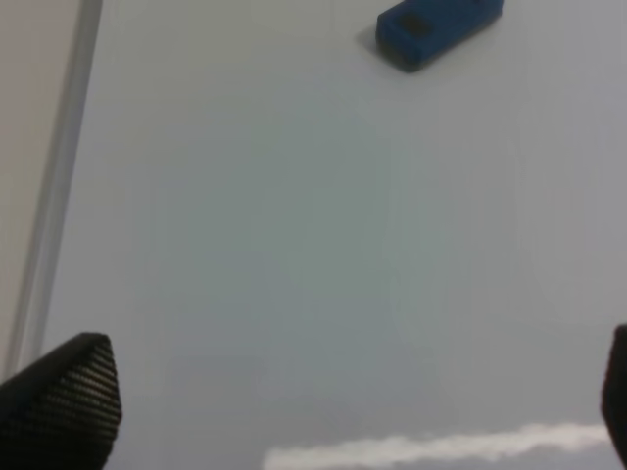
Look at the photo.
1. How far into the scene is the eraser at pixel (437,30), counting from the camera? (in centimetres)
I'd say 46.3 cm.
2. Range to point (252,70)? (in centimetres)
Around 46.8 cm.
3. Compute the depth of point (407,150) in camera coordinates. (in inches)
16.8 in from the camera.
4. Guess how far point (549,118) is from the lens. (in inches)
Depth: 17.6 in.
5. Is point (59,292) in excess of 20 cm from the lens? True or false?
true
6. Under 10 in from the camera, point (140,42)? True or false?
false
